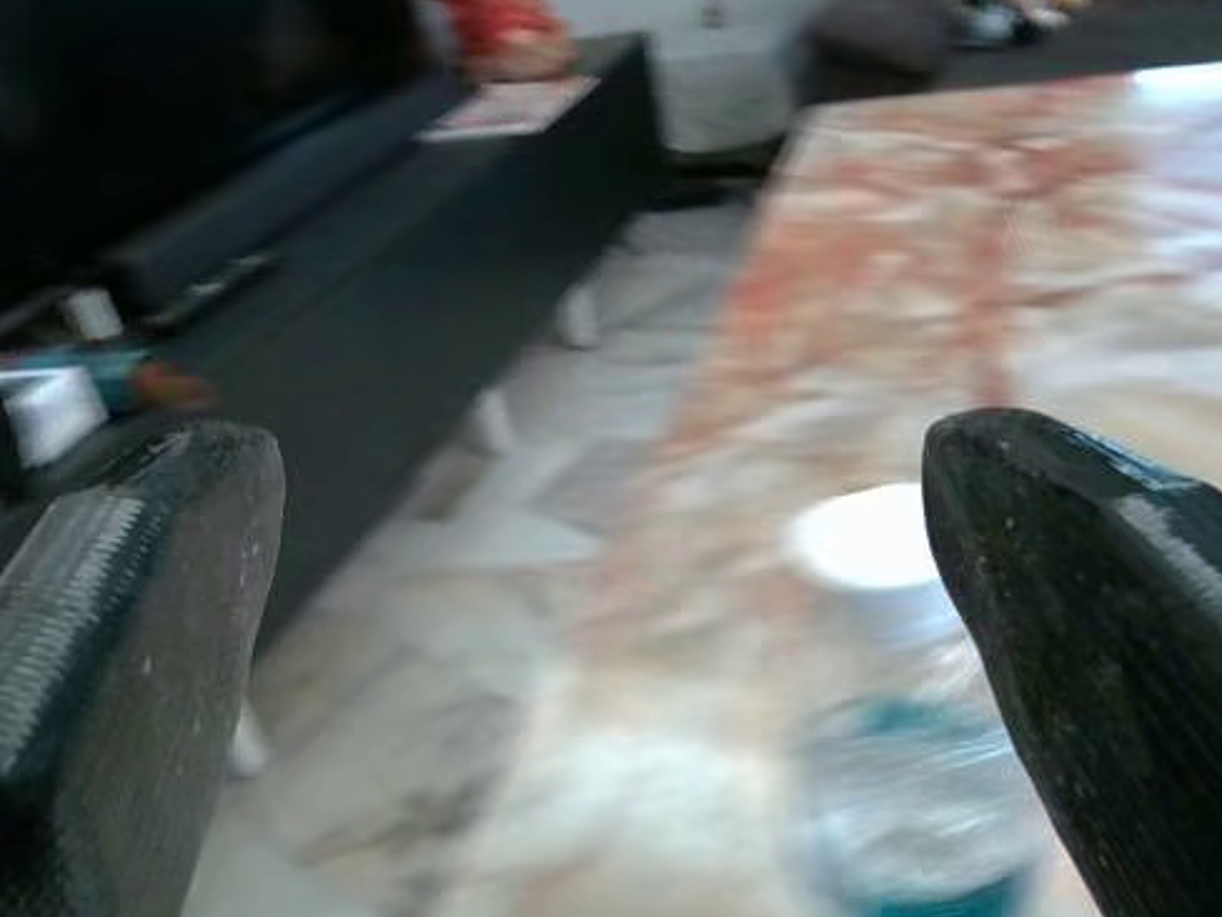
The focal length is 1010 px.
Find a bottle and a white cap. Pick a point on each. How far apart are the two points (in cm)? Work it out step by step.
Bottle: pixel (925, 838), depth ≈ 20.5 cm
White cap: pixel (857, 544), depth ≈ 19.2 cm
Difference across the image ≈ 6.5 cm
Depth difference = 20.5 − 19.2 = 1.3 cm
Distance = √(difference across the image² + depth difference²) = √(6.5² + 1.3²) = 6.6 cm
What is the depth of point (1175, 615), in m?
0.07
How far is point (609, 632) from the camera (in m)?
0.38
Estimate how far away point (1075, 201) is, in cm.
60.6
